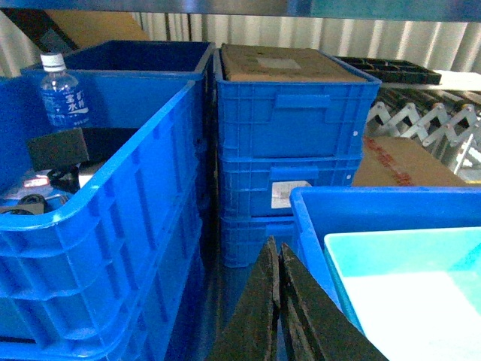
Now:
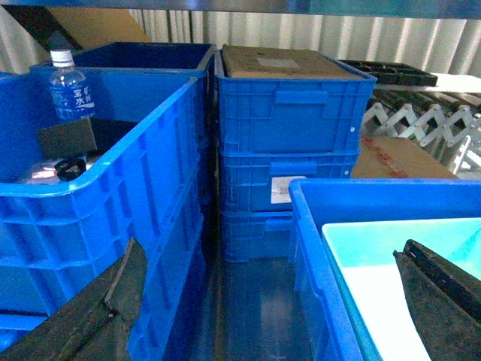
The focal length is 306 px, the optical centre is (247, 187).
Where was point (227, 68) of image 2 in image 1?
[226, 70]
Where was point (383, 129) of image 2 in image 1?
[385, 129]
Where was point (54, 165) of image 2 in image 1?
[47, 173]
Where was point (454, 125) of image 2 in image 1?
[457, 124]
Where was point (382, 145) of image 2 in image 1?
[385, 146]
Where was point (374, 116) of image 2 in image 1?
[376, 116]
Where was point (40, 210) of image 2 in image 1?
[23, 243]
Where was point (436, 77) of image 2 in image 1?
[439, 75]
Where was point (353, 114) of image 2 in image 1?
[356, 118]
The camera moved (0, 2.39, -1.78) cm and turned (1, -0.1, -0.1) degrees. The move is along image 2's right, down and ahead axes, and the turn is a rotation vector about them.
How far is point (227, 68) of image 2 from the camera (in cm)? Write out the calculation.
In image 1: (226, 70)
Lens distortion: small
Without the rotation = (226, 70) rotated by (-1, 0.1, 0.1) degrees = (227, 76)
Disparity in y = 76 − 68 = 8 px, too small to triangulate
Estimated depth ≈ 66.1 cm
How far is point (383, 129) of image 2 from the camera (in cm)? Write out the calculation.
In image 1: (385, 129)
Lens distortion: small
Without the rotation = (385, 129) rotated by (-1, 0.1, 0.1) degrees = (385, 135)
Disparity in y = 135 − 129 = 6 px, too small to triangulate
Estimated depth ≈ 114.4 cm
